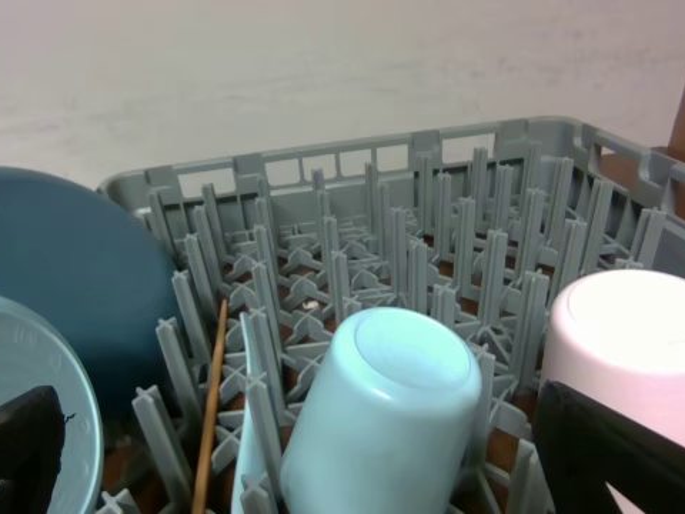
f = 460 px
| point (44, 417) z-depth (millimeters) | 79 |
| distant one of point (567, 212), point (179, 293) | point (567, 212) |
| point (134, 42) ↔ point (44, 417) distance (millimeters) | 522 |
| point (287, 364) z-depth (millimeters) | 340 |
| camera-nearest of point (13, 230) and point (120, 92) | point (13, 230) |
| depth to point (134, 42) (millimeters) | 490 |
